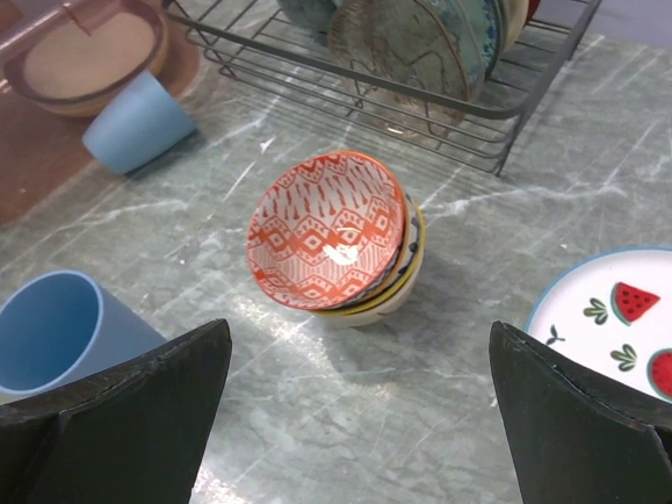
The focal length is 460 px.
Would the right arm have the shorter reach to the light-blue cup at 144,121, if arms stood at the photo's left and right edges? no
Tapping the white plate at 644,316 on its right edge sends it which way, toward the centre or away from the centre of the image? toward the centre
If the image were rotated a full 360 degrees, which side would the light-blue cup be on, right or left? left
